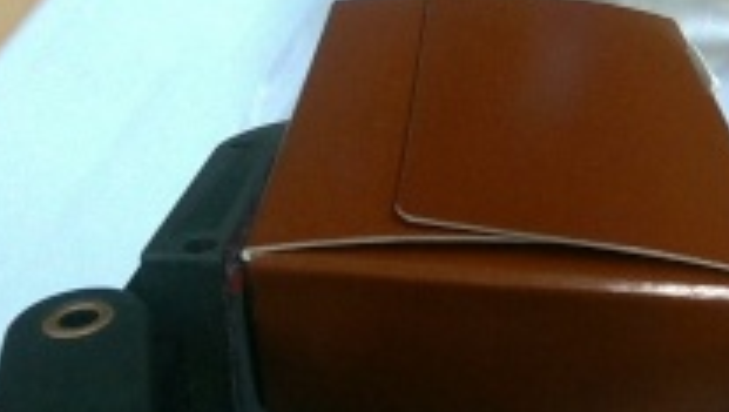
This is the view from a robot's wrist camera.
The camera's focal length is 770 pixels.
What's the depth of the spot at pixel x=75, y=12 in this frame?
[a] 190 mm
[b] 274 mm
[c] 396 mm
[c]
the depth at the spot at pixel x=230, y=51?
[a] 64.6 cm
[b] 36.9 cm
[b]
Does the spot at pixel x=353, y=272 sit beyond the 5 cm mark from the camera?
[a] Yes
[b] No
[a]
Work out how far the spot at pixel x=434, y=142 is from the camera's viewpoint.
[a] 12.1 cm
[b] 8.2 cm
[b]
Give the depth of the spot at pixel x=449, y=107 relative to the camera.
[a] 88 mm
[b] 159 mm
[a]
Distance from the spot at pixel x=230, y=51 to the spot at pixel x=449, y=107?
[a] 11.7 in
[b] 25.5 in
[a]
